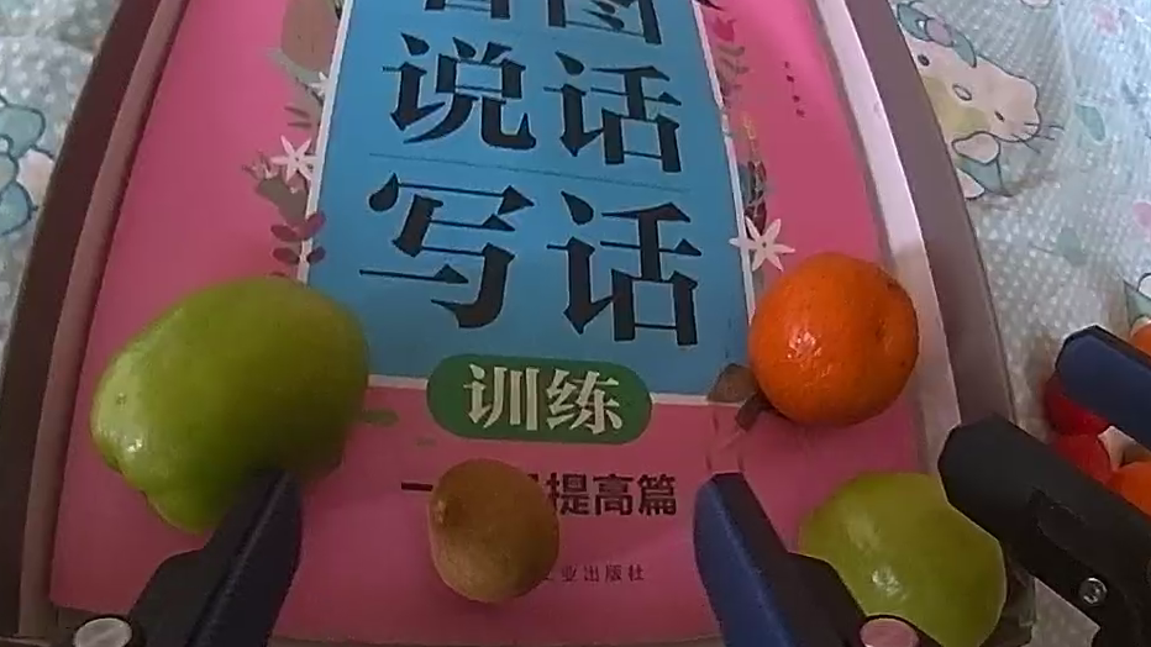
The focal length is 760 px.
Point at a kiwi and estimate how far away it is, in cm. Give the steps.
Location: (495, 531)
Edges: (430, 531), (558, 531)
Size in the image = 558 - 430 = 128 px
Physical size ≈ 2.4 cm
Depth = focal length * physical size / size in the image = 760 * 2.4 / 128 = 14.2 cm
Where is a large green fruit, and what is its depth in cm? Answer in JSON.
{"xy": [248, 380], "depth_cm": 12.4}
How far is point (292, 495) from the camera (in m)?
0.113
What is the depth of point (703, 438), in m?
0.173
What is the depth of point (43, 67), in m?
0.181
